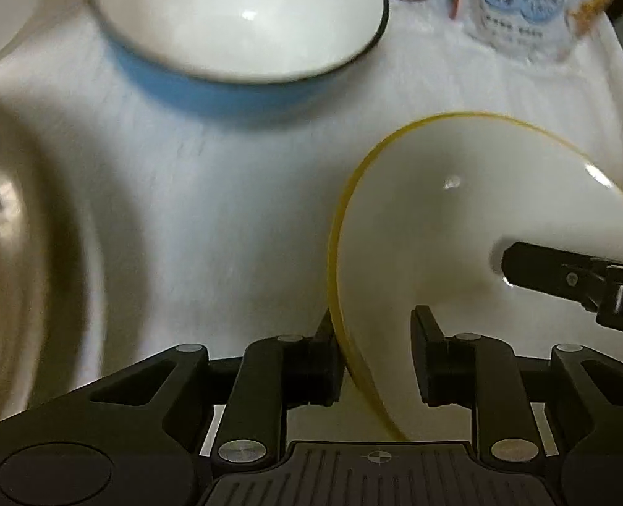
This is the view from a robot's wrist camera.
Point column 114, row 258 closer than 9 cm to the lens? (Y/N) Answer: N
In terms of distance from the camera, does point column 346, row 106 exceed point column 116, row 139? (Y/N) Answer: Y
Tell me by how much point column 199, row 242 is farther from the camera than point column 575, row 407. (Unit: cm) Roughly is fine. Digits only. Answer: 14
